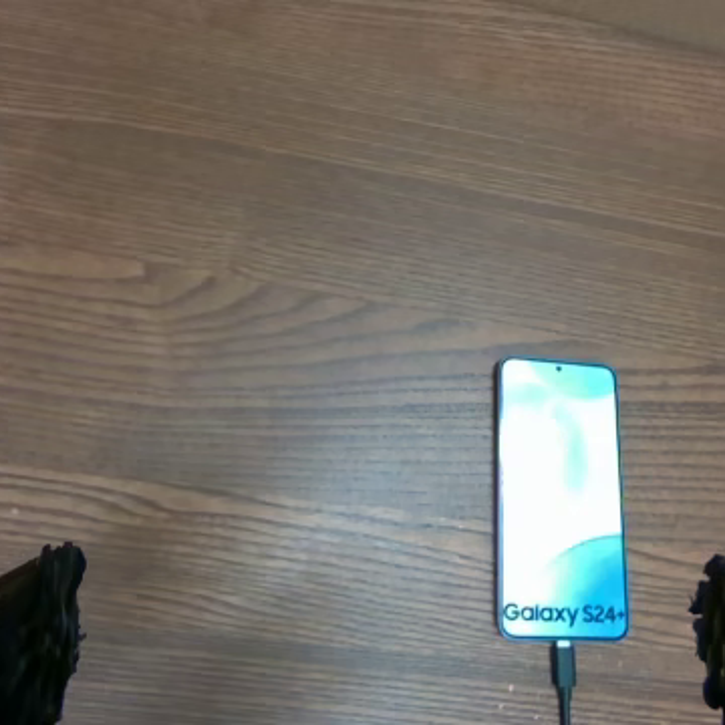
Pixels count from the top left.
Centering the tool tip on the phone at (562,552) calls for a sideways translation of 9.3cm to the right.
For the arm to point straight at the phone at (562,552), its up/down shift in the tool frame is 18.3cm down.
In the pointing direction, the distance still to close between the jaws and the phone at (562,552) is 21.1cm.
